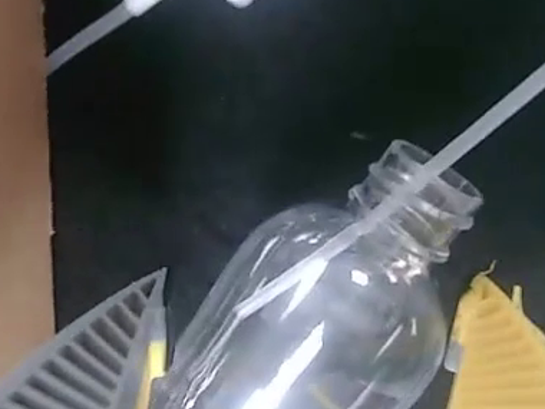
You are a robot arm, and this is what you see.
Prompt: how far between point (x=218, y=3) and point (x=459, y=95)
[A] 9.6cm
[B] 30.3cm
[C] 17.0cm
[D] 5.4cm
Response: [D] 5.4cm

Prompt: does point (x=201, y=158) sit further than 9cm away from the lens
[A] Yes
[B] No
Response: [A] Yes

Prompt: Point (x=485, y=406) is how far from point (x=168, y=151)?
[A] 0.8cm
[B] 4.0cm
[C] 1.8cm
[D] 8.7cm
Response: [D] 8.7cm

Prompt: What's the camera depth reading for point (x=485, y=406)?
[A] 18.1cm
[B] 9.8cm
Response: [B] 9.8cm

Prompt: What's the z-distance of point (x=218, y=3) from the camera?
[A] 6.9cm
[B] 13.9cm
[C] 28.1cm
[D] 56.7cm
Response: [B] 13.9cm

Prompt: Report the point-to-point distance between point (x=201, y=158) and point (x=108, y=26).
[A] 3.6cm
[B] 5.5cm
Response: [A] 3.6cm

Prompt: What's the depth to point (x=168, y=151)?
[A] 1.5cm
[B] 3.2cm
[C] 6.9cm
[D] 14.9cm
Response: [D] 14.9cm

